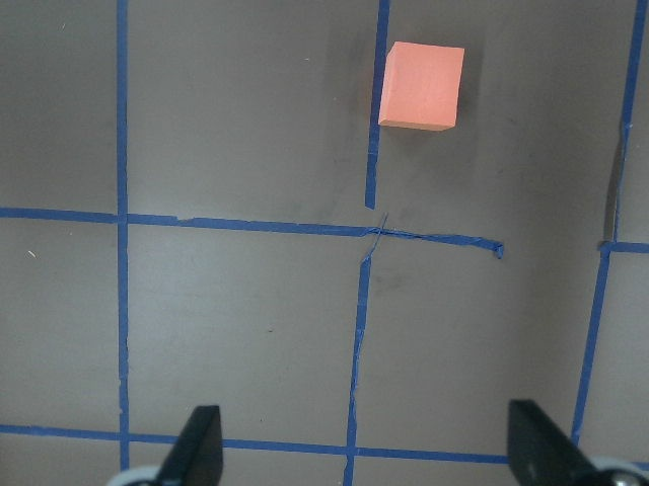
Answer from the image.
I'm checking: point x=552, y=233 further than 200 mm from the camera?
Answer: yes
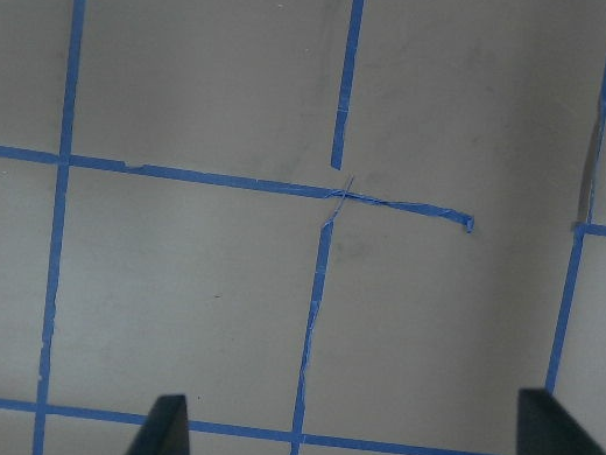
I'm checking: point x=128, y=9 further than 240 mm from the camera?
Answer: yes
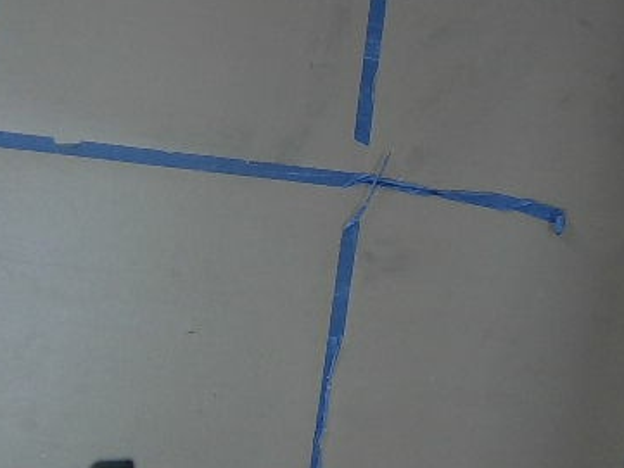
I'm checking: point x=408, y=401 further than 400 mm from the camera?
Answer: yes
